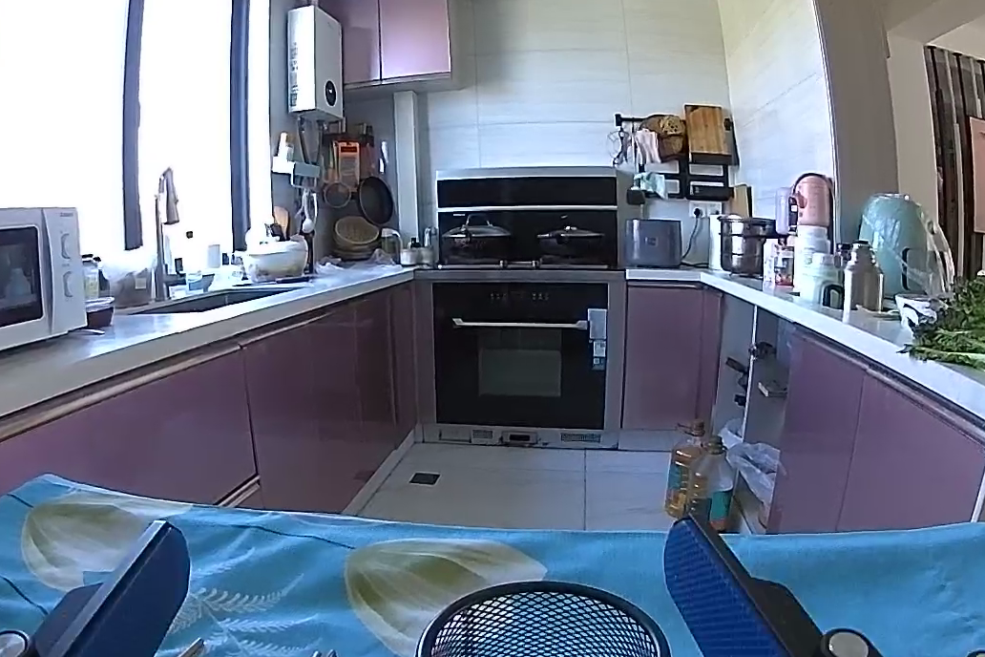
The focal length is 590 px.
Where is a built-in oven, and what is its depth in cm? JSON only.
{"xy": [527, 359], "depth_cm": 249.3}
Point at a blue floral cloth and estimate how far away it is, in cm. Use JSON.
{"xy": [283, 587], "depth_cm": 37.9}
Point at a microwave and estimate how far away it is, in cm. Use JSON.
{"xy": [8, 273], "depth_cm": 81.6}
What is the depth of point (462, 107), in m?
2.864
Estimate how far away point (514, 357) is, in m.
2.505
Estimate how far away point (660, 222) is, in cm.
234.4
